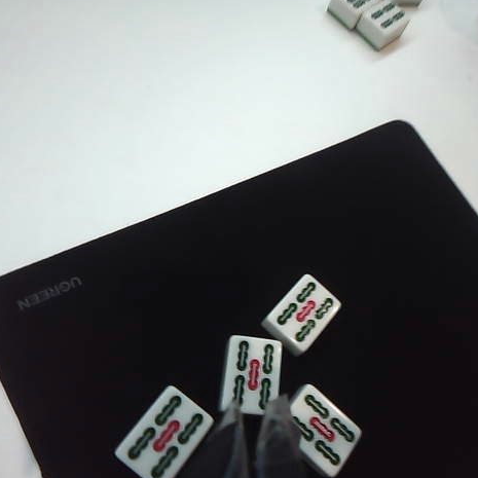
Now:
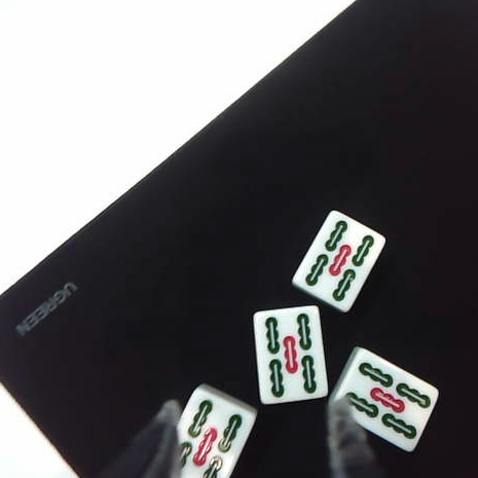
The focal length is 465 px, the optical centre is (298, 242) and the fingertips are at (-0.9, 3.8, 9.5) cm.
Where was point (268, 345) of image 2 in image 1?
[237, 363]
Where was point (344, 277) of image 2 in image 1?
[307, 324]
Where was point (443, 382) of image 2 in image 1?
[367, 425]
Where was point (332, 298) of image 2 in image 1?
[295, 338]
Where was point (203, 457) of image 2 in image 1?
[162, 445]
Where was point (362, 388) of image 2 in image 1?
[304, 414]
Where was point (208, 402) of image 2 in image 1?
[178, 398]
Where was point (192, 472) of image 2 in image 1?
[150, 455]
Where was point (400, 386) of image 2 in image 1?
[334, 420]
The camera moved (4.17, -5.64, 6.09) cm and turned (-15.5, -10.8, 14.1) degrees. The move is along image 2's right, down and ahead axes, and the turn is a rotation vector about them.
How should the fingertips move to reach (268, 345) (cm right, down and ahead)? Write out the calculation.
In image 1: (237, 363)
Lens distortion: small
Without the rotation = (237, 363) rotated by (15.5, 10.8, -14.1) degrees = (340, 235)
Disparity in y = 235 - 345 = -110 px
Pixels from centre = 235 - 242 = -7 px
Depth = (focal length * move down - pixels from centre * move ahead) / disparity = (465 * (-5.64) - (-7) * 6.09) / (-110) = (-2622.6 - (-42.63)) / (-110) = -2579.97 / (-110) = 23.5 cm
Right of the camera = (x - centre x) * depth / focal length = (268 - 298) * 23.5 / 465 = -1.5 cm
Down from the camera = (y - centre y) * depth / focal length = (345 - 242) * 23.5 / 465 = 5.2 cm
Offset = (right, down, depth) - fingertips = (-1.5, 5.2, 23.5) - (-0.9, 3.8, 9.5) = (-0.6, 1.4, 14.0) cm
Between the fingers? no
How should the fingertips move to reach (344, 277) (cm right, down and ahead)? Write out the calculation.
In image 1: (307, 324)
Lens distortion: small
Without the rotation = (307, 324) rotated by (15.5, 10.8, -14.1) degrees = (400, 183)
Disparity in y = 183 - 277 = -94 px
Pixels from centre = 183 - 242 = -59 px
Depth = (focal length * move down - pixels from centre * move ahead) / disparity = (465 * (-5.64) - (-59) * 6.09) / (-94) = (-2622.6 - (-359.31)) / (-94) = -2263.29 / (-94) = 24.1 cm
Right of the camera = (x - centre x) * depth / focal length = (344 - 298) * 24.1 / 465 = 2.4 cm
Down from the camera = (y - centre y) * depth / focal length = (277 - 242) * 24.1 / 465 = 1.8 cm
Offset = (right, down, depth) - fingertips = (2.4, 1.8, 24.1) - (-0.9, 3.8, 9.5) = (3.3, -2.0, 14.6) cm
Between the fingers? no
